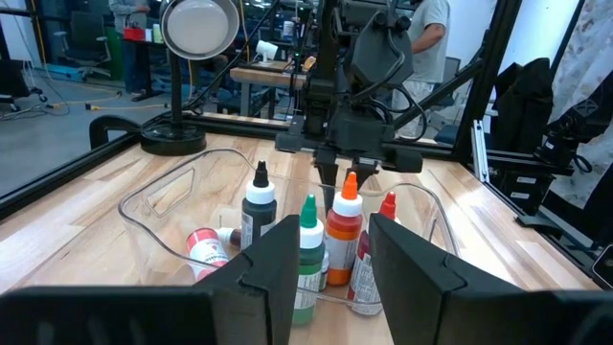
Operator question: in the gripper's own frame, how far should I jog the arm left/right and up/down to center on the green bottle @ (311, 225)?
1 cm left, then 7 cm down.
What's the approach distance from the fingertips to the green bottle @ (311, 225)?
12 cm forward.
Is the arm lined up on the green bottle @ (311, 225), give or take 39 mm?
nope
